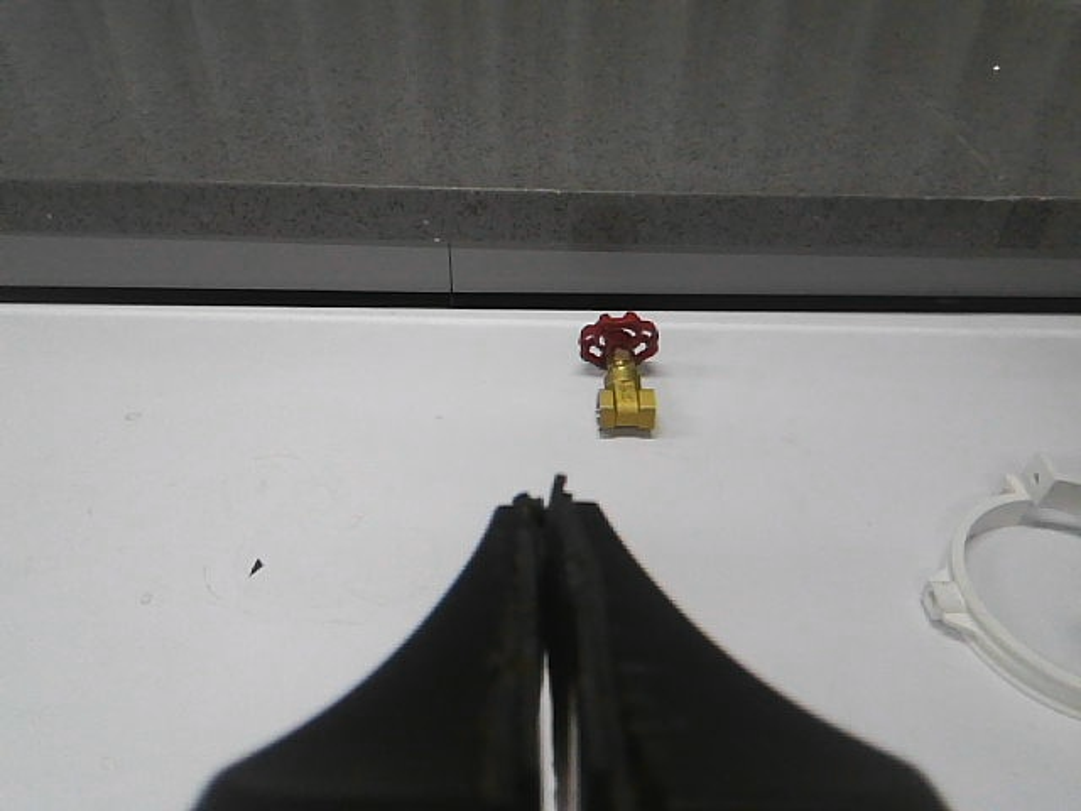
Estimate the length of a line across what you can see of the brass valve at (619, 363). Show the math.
Physical size ~ 7.1 cm
Edge pixels: (619, 318), (619, 428)
Size in the image = 428 - 318 = 110 px
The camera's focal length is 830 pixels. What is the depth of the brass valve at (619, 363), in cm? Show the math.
Distance = focal length * physical size / size in the image = 830 * 7.1 / 110 = 53.6 cm
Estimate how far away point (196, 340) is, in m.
0.564
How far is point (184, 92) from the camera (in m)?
0.651
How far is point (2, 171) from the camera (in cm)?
53.9
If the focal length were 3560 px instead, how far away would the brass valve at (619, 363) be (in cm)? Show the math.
Distance = focal length * physical size / size in the image = 3560 * 7.1 / 110 = 229.8 cm
